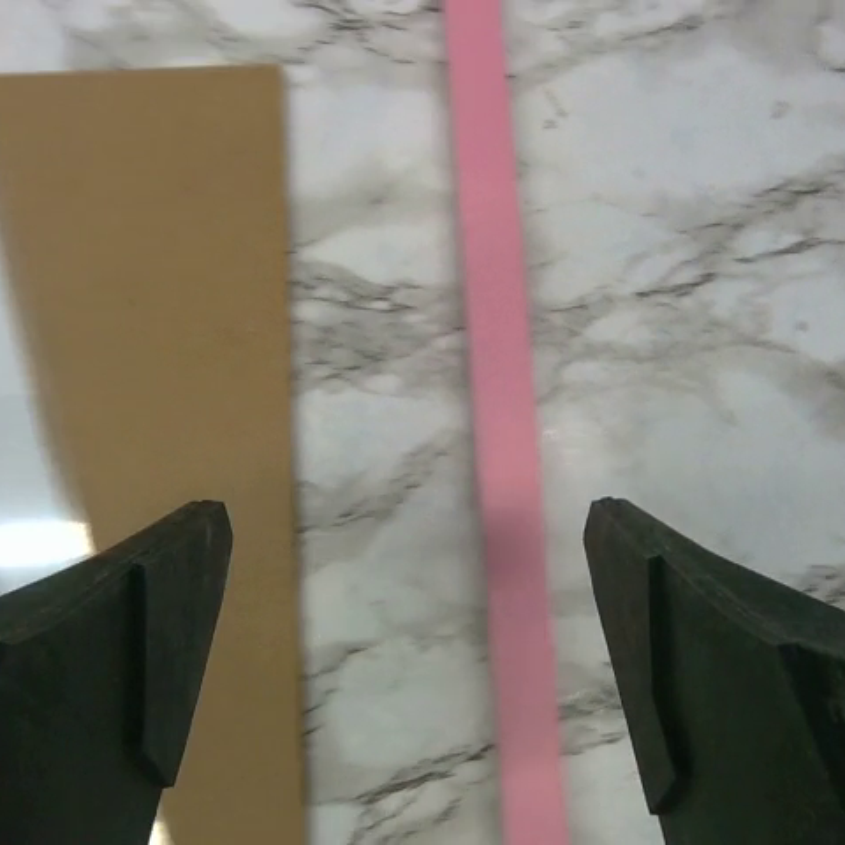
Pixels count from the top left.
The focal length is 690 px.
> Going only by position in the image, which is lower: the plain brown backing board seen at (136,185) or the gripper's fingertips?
the gripper's fingertips
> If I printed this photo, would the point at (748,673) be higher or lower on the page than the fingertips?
lower
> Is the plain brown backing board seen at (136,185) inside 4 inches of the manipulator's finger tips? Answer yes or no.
no
